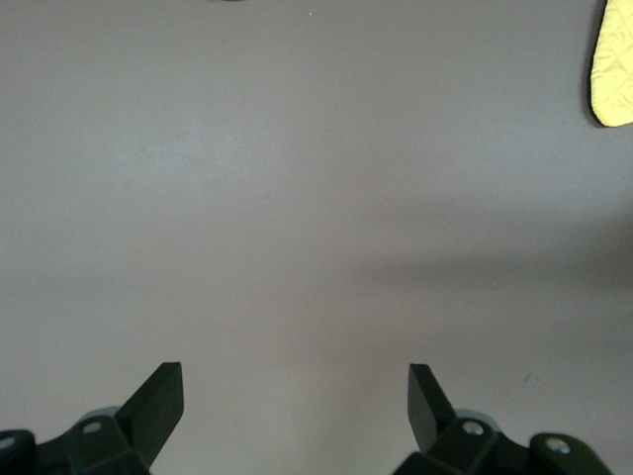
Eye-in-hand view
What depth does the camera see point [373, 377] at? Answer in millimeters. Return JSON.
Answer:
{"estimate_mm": 650}
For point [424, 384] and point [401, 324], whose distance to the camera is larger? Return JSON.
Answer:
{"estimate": "point [401, 324]"}
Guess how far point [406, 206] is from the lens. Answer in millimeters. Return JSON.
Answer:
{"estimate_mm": 603}
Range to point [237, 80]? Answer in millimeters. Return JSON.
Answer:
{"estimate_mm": 574}
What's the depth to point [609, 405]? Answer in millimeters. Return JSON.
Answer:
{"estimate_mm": 659}
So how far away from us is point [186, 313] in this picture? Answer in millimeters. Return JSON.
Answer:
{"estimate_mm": 633}
